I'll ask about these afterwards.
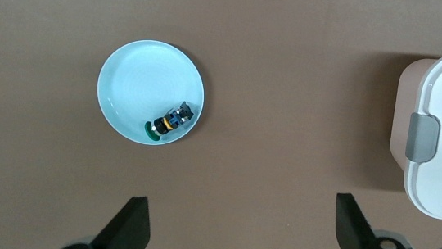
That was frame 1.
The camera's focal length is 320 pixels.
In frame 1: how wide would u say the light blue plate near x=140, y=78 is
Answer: 0.185 m.
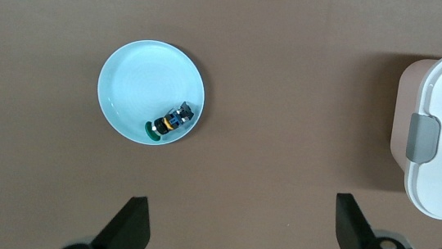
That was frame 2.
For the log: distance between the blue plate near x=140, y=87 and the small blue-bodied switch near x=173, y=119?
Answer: 0.088 m.
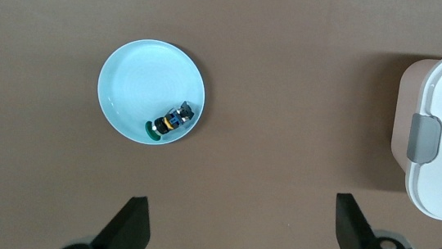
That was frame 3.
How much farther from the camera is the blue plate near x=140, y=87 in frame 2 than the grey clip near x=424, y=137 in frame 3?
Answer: 0.144 m.
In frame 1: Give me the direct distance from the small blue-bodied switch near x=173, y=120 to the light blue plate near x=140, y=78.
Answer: 0.100 m.
